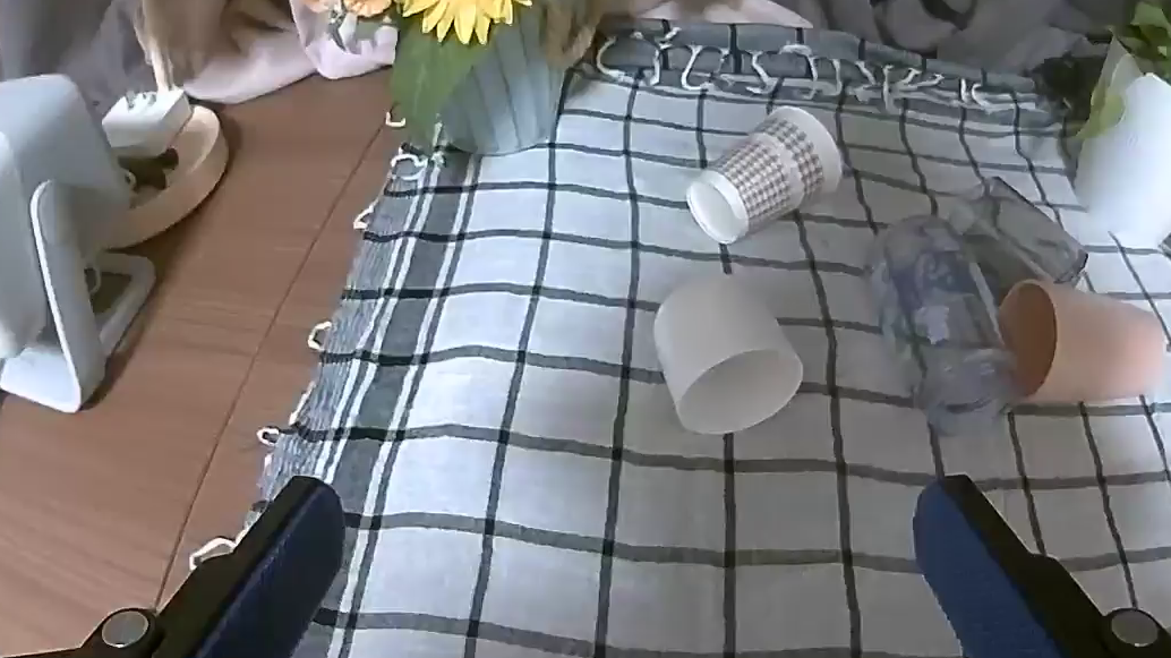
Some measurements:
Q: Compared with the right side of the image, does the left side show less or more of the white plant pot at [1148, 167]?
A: less
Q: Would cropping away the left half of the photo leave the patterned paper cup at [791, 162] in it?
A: yes
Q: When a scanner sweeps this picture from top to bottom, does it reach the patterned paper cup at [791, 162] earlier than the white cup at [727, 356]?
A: yes
